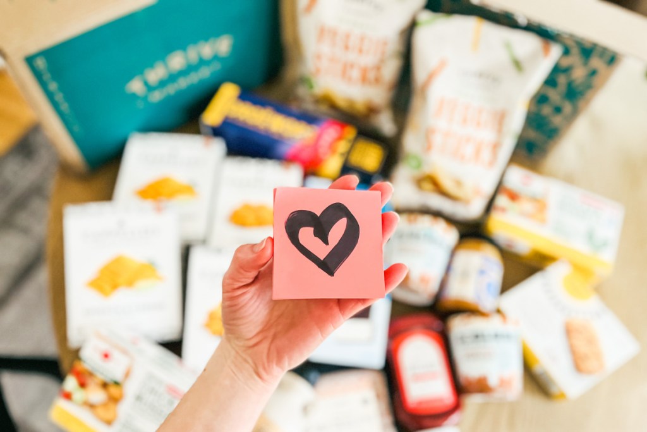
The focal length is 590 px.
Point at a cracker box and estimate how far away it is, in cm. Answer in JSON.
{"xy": [122, 271], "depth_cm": 63.3}
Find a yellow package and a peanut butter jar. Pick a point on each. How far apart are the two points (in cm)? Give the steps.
Yellow package: at (555, 222), depth ≈ 67.6 cm
Peanut butter jar: at (472, 277), depth ≈ 64.0 cm
Offset across the image ≈ 11.9 cm
Depth offset = 67.6 - 64.0 = 3.6 cm
Total distance = sqrt(offset across the image^2 + depth offset^2) = sqrt(11.9^2 + 3.6^2) = 12.4 cm
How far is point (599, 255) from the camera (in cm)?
66.4
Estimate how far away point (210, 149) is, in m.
0.718
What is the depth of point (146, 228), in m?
0.651
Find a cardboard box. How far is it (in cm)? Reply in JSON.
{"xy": [558, 336], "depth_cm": 63.7}
